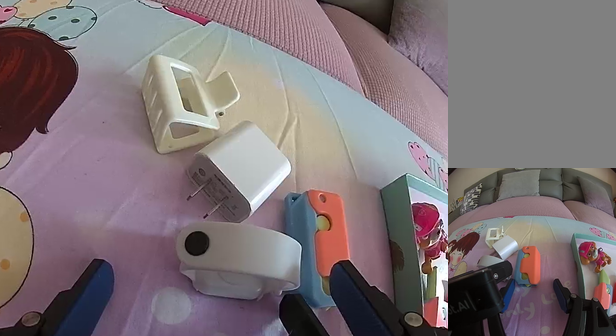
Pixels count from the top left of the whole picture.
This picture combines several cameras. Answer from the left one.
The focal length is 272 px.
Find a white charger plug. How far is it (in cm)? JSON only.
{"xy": [235, 175], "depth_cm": 13.3}
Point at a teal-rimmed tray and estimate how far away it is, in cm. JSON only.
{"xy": [395, 236], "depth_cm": 18.6}
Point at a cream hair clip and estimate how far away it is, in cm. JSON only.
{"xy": [184, 108], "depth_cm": 14.2}
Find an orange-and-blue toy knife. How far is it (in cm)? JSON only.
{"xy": [316, 236], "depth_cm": 14.3}
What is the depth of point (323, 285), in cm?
13.2
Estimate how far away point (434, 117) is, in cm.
42.8
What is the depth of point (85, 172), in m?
0.126
